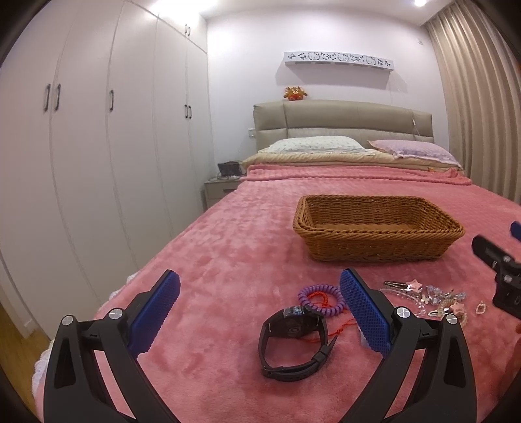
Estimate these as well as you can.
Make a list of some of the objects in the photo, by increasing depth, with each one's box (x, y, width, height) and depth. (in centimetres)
- black smartwatch: [258, 306, 79, 76], 15.7 cm
- purple spiral hair tie: [298, 285, 48, 32], 18.1 cm
- red string bracelet: [301, 291, 56, 52], 20.0 cm
- brown wicker basket: [293, 195, 172, 67], 37.8 cm
- light purple pillow: [369, 140, 93, 28], 108.7 cm
- white pillow: [259, 135, 117, 20], 122.6 cm
- white wall shelf: [284, 51, 110, 20], 152.2 cm
- orange plush toy: [284, 86, 24, 15], 165.4 cm

